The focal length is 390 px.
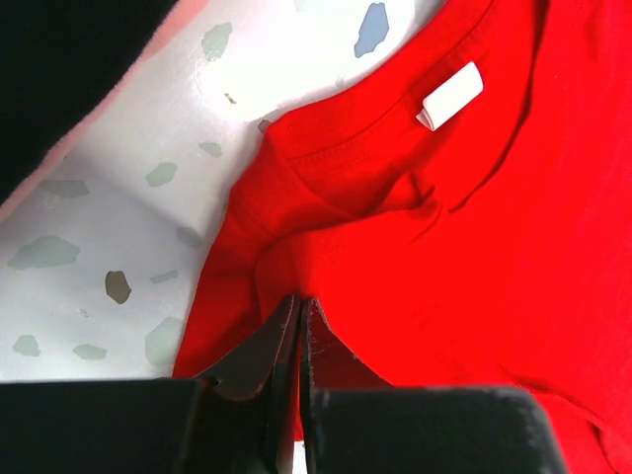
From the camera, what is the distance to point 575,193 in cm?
23.7

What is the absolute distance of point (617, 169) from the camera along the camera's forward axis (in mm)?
247

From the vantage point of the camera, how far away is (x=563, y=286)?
0.271 m

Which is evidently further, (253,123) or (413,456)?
(253,123)

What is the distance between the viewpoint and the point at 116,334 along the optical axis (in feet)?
0.491

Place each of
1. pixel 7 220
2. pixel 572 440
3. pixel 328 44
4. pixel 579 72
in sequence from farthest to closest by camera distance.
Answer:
pixel 572 440
pixel 579 72
pixel 328 44
pixel 7 220

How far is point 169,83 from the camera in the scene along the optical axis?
12.7 cm

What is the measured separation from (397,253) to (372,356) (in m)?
0.061

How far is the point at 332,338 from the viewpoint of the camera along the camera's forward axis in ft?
0.326

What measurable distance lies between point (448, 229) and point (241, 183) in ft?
0.360

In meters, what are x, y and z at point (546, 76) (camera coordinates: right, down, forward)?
(0.113, -0.082, 0.191)

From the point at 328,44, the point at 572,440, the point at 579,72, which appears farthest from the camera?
the point at 572,440

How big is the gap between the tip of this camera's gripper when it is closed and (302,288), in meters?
0.011

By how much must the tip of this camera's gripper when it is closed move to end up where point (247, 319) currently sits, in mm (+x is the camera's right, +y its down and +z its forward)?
(-24, 9, 16)

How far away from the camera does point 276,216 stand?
150 mm

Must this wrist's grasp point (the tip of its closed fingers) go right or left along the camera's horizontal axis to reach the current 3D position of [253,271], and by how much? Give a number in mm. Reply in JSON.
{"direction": "left", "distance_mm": 20}

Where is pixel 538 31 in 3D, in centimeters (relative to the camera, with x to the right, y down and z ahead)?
(10.4, -10.0, 18.2)

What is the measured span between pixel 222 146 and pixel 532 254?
20.1cm

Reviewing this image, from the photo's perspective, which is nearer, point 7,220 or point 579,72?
point 7,220

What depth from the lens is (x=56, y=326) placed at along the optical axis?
13.9 centimetres

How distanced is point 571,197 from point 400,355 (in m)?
0.144

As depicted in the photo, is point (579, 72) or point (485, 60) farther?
point (579, 72)

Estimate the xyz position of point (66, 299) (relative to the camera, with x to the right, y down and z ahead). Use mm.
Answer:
(-92, 21, 137)

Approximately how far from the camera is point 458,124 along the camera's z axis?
0.173 m

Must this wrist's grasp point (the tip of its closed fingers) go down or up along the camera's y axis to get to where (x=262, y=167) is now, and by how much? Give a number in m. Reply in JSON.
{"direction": "up", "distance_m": 0.051}

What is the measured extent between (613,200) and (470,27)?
180 mm

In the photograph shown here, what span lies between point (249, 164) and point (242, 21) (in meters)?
0.049
